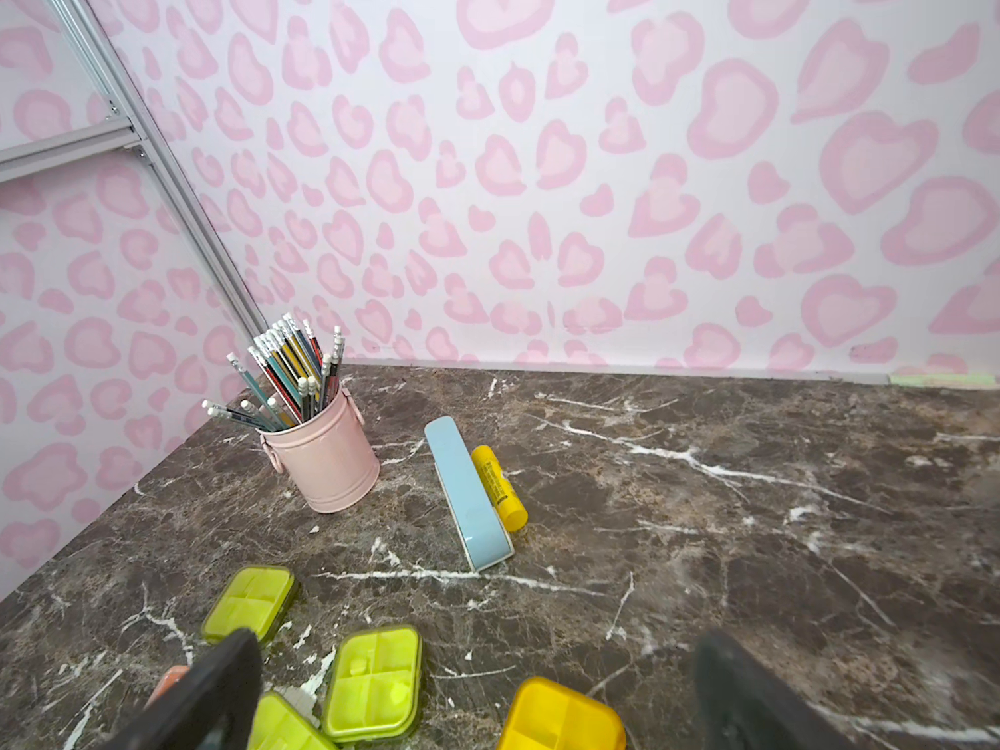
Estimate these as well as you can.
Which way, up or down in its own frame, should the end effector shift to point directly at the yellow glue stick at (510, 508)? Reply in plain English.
For pointing at the yellow glue stick at (510, 508), the required vertical shift in the gripper frame is down.

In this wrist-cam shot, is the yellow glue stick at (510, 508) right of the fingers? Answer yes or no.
yes

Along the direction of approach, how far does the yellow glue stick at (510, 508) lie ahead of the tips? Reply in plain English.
Along the gripper's pointing direction, the yellow glue stick at (510, 508) lies ahead of the fingertips by 26.1cm.

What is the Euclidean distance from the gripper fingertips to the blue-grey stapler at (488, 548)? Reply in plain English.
From the fingertips, the distance to the blue-grey stapler at (488, 548) comes to 28.6cm.

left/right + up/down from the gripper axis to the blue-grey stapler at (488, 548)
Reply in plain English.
The in-plane displacement from the gripper axis to the blue-grey stapler at (488, 548) amounts to 1.1cm to the right and 18.3cm down.

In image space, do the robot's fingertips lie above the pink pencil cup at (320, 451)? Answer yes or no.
No.

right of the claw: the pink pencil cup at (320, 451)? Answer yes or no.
no

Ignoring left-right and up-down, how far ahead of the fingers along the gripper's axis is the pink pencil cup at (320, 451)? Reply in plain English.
Looking down the gripper's axis, the fingertips are behind the pink pencil cup at (320, 451) by 32.4cm.

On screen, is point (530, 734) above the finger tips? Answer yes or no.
No.

